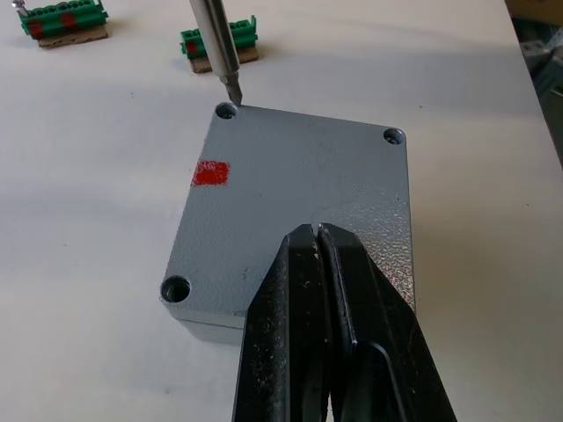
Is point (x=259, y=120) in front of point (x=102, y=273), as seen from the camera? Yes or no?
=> yes
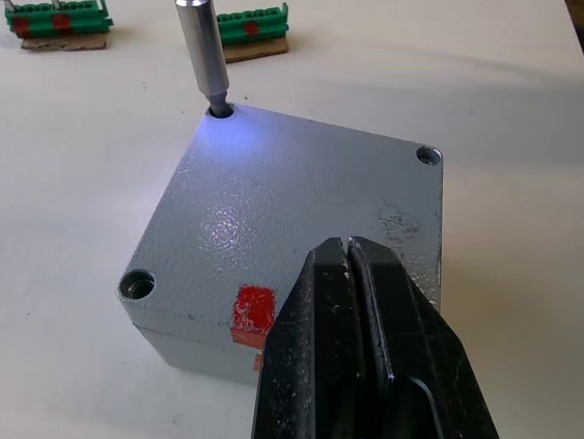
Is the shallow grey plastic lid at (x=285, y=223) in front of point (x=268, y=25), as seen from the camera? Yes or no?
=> yes
